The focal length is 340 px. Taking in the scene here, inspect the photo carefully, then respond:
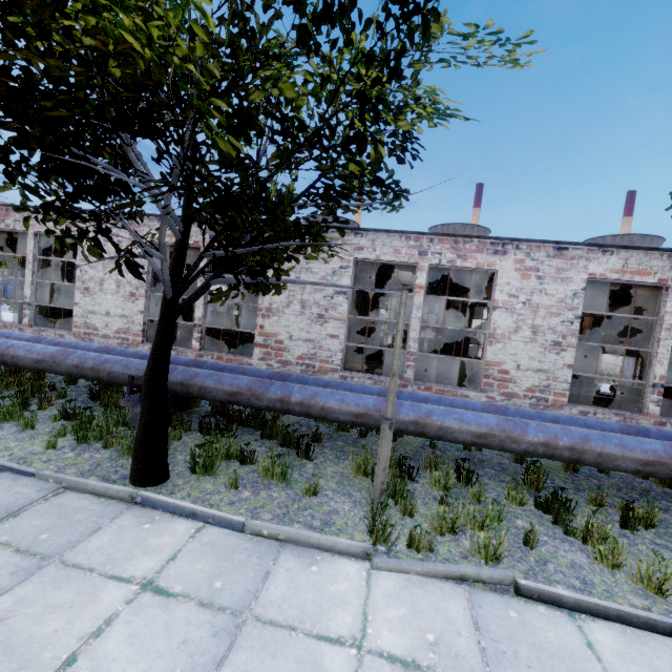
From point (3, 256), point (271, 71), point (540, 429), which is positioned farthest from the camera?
point (3, 256)

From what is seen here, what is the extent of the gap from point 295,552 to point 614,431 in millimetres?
6022

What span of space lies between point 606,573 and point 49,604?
5722 millimetres

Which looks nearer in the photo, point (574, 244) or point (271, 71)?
point (271, 71)

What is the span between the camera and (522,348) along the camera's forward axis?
8.42 meters

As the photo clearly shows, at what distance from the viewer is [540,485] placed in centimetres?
579

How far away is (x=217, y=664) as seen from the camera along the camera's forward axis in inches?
97.9

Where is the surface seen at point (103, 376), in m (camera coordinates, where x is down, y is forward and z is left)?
(0.81, 6.77, 4.69)

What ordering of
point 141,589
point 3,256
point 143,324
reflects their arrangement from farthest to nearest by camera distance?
point 3,256 > point 143,324 > point 141,589

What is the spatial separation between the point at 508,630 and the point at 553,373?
673 cm

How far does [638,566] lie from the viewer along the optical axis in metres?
3.83

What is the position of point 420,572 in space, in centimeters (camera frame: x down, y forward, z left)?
(252, 358, -90)

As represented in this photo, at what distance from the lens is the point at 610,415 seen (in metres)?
8.12

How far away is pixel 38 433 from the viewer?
5.94 m

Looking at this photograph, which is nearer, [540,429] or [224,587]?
[224,587]

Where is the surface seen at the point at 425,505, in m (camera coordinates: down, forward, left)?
(2.53, 5.02, -1.34)

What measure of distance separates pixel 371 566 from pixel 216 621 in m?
1.62

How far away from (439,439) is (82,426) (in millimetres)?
6442

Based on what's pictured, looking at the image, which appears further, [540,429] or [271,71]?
[540,429]

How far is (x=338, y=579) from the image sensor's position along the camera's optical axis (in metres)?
3.42

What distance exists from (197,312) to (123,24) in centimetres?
809

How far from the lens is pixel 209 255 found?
4.46m

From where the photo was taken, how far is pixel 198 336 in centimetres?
1004
